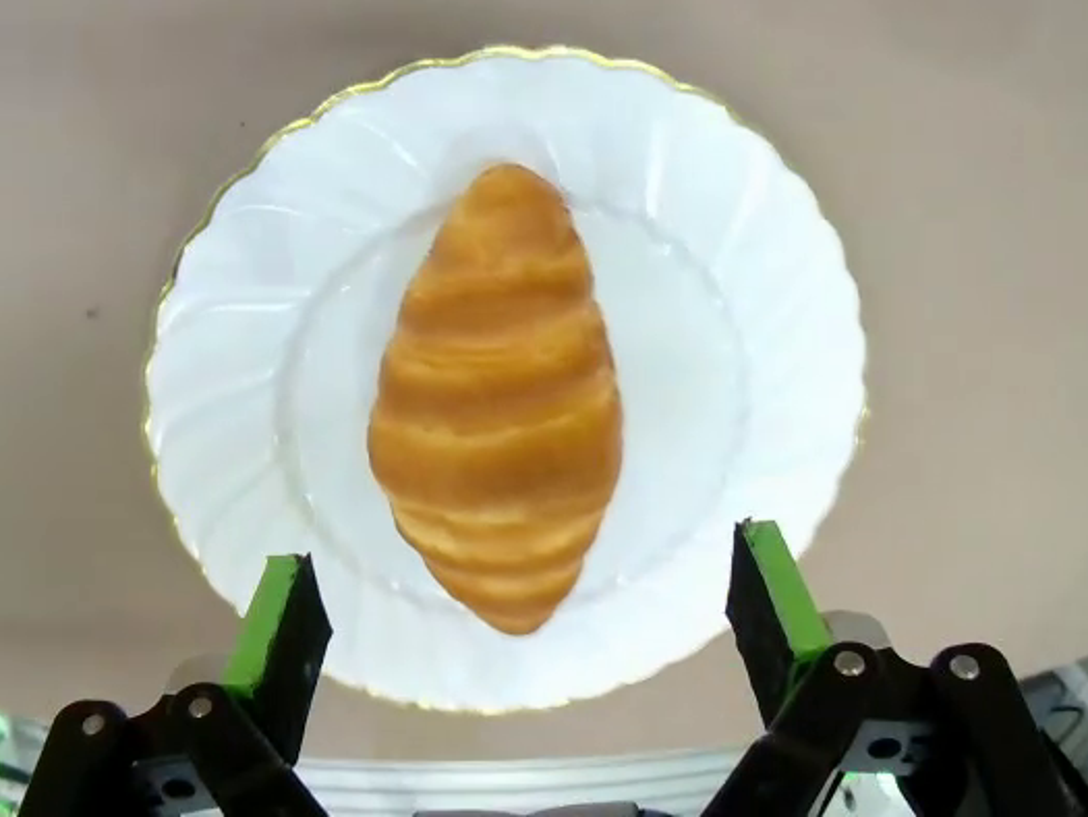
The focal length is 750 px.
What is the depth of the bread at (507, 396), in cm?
19.7
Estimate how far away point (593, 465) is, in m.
0.187
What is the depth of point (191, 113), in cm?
18.9
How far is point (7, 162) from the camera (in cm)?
18.8
